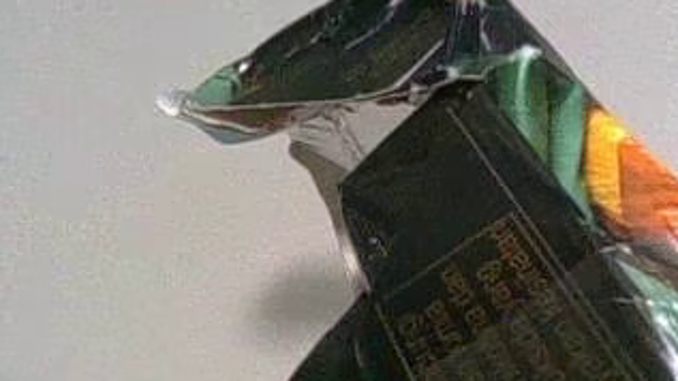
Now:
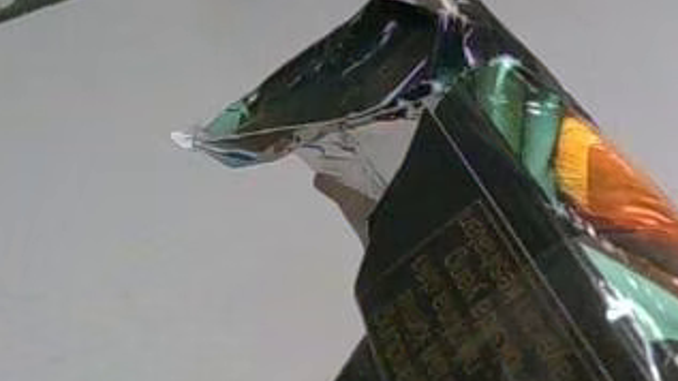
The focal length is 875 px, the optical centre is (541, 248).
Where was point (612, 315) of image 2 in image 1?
moved
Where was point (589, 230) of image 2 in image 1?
moved
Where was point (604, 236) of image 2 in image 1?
moved
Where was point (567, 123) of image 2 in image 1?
on the gripper
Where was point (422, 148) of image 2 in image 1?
on the gripper
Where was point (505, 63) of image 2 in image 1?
on the gripper
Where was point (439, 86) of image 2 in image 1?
on the gripper
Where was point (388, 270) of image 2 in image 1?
on the gripper
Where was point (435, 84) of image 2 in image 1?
on the gripper
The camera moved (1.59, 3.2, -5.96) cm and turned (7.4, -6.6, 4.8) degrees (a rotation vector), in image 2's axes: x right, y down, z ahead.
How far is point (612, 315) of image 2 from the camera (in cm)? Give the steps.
Match in image 1: it moved, so can't triangulate
Depth by eye: about 6.0 cm
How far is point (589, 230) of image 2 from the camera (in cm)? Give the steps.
Match in image 1: it moved, so can't triangulate
Depth by eye: about 6.4 cm
